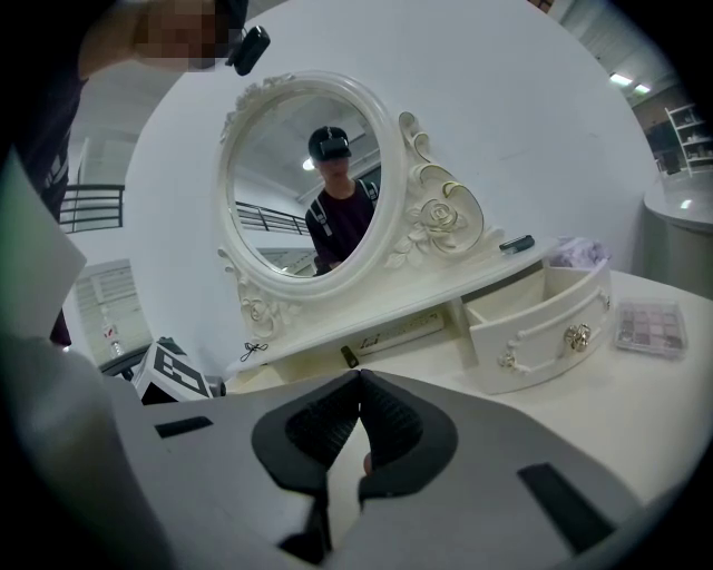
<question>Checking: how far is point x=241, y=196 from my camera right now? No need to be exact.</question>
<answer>124 inches</answer>
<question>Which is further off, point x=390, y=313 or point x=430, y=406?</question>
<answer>point x=390, y=313</answer>
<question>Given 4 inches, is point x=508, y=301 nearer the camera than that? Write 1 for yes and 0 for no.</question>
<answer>0</answer>
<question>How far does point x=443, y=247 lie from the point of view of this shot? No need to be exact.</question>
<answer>12 inches</answer>
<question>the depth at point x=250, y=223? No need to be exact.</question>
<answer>130 inches</answer>
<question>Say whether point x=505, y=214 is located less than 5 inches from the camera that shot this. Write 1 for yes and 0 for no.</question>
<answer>0</answer>
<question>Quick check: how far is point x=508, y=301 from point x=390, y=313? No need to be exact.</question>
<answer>7 inches</answer>
